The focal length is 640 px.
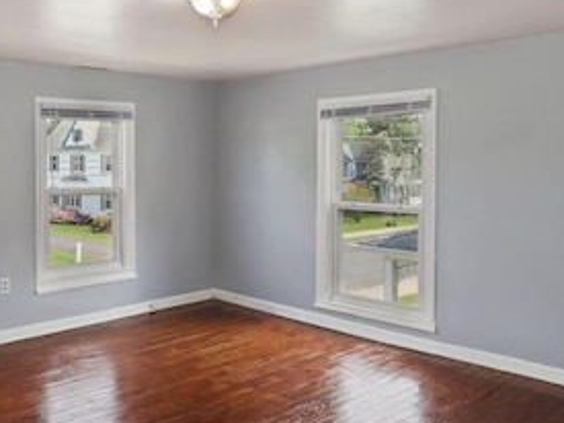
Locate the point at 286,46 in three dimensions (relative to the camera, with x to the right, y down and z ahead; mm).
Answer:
(20, -1165, 4517)

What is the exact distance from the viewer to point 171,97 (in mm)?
6014

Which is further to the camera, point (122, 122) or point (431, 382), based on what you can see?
point (122, 122)

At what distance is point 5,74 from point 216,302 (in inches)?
121

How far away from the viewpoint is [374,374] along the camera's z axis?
4679 millimetres

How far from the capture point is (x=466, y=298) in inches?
199

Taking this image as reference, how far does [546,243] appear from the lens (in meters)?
4.68

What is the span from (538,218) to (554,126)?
61cm

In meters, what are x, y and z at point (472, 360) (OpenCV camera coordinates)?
(1.27, 1.01, 5.06)

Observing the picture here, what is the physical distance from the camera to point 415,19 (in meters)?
3.84

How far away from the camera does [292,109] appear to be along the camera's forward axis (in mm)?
5851

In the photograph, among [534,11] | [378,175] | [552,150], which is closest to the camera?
[534,11]

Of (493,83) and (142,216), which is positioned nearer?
(493,83)

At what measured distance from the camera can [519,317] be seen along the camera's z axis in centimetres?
485

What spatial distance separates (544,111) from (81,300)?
376 centimetres

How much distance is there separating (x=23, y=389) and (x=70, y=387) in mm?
295

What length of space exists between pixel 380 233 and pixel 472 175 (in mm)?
938

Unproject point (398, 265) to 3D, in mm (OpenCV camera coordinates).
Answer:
(878, 407, 5536)

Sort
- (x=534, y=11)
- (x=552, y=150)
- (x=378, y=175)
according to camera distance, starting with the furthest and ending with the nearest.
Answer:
(x=378, y=175) > (x=552, y=150) > (x=534, y=11)

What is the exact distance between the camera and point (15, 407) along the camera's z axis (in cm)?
365

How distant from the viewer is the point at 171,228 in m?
6.16

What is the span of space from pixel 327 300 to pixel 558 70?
254cm

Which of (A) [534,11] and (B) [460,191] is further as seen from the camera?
(B) [460,191]
